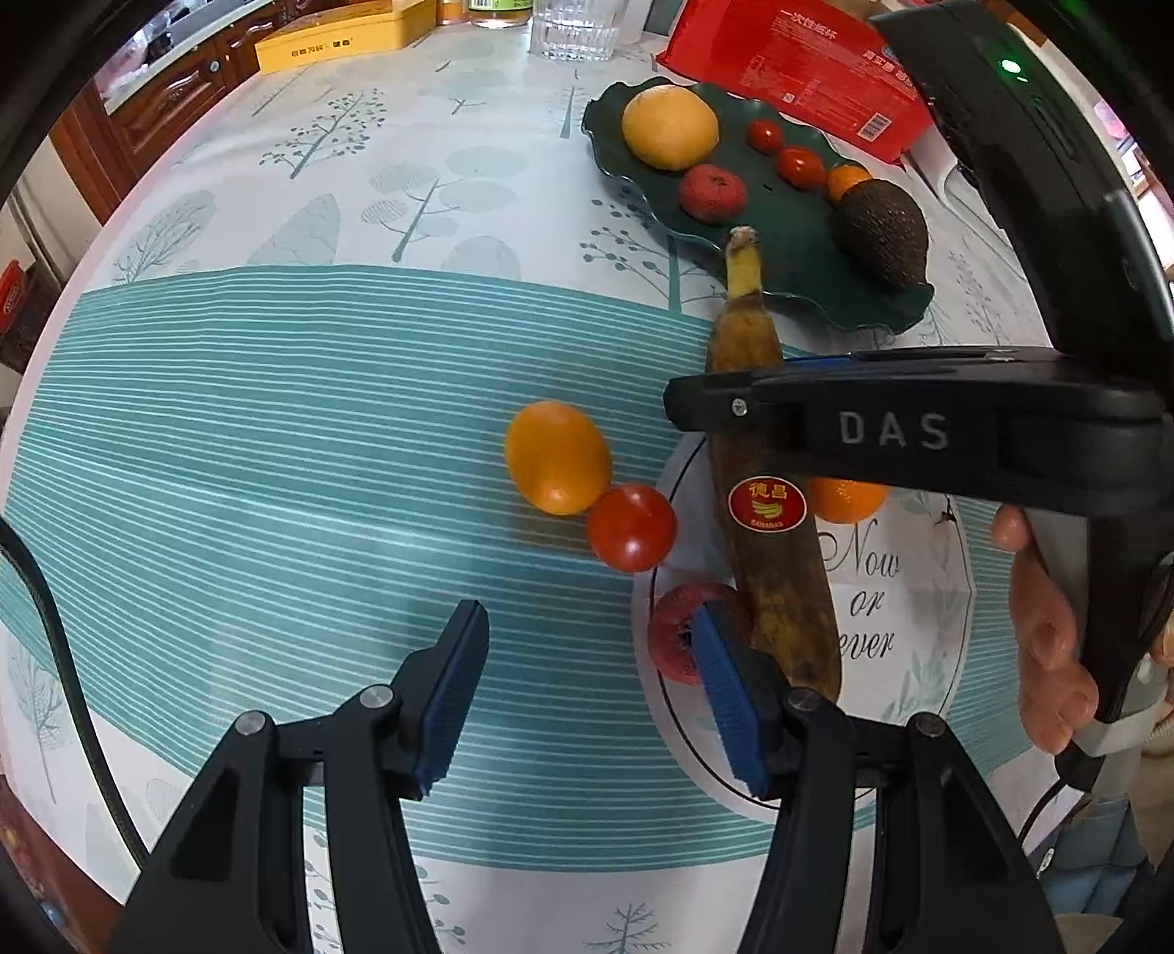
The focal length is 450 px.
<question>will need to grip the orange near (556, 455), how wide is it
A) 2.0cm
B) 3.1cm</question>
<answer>B</answer>
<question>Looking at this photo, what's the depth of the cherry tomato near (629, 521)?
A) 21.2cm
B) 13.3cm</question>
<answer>B</answer>
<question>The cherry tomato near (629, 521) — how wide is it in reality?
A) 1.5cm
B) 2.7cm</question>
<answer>B</answer>
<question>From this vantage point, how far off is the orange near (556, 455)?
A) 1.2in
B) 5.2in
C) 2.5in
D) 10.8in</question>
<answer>B</answer>
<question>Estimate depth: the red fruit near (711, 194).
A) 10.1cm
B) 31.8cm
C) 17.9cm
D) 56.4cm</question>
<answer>C</answer>
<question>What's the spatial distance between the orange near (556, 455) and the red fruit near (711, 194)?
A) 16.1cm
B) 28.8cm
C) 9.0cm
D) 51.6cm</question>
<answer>A</answer>
